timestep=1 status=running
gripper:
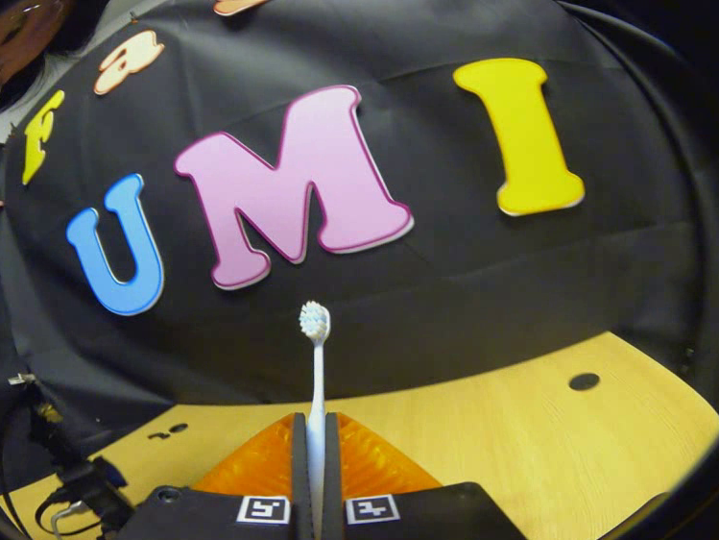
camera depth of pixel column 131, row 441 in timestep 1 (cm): 48.1
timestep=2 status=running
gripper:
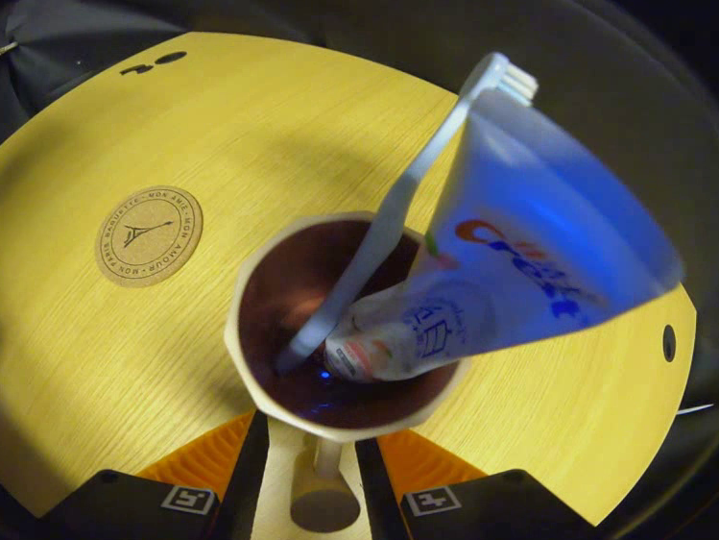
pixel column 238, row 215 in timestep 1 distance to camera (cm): 47.5
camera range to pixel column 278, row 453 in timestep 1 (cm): 8.8
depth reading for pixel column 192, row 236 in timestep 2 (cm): 18.7
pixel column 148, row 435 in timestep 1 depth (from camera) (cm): 51.2
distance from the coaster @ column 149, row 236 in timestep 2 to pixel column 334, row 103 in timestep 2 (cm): 22.4
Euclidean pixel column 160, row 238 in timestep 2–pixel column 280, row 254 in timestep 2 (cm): 14.0
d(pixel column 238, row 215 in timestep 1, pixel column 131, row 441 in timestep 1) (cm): 67.6
